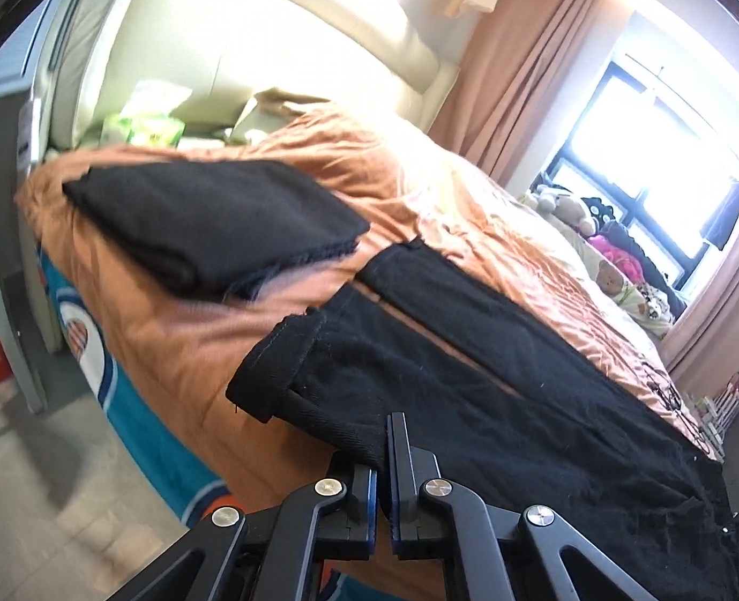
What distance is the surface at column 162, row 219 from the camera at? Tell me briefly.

Maybe 20 cm.

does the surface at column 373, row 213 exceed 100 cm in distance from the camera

no

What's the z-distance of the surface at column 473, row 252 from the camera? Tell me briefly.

Somewhere near 64 cm.

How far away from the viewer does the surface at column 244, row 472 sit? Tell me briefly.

That's 16 cm.

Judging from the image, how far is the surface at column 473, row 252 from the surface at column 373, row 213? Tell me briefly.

About 23 cm, straight-line.

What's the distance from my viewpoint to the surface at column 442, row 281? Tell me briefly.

45 cm.

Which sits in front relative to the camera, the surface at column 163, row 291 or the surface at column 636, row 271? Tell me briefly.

Looks like the surface at column 163, row 291.

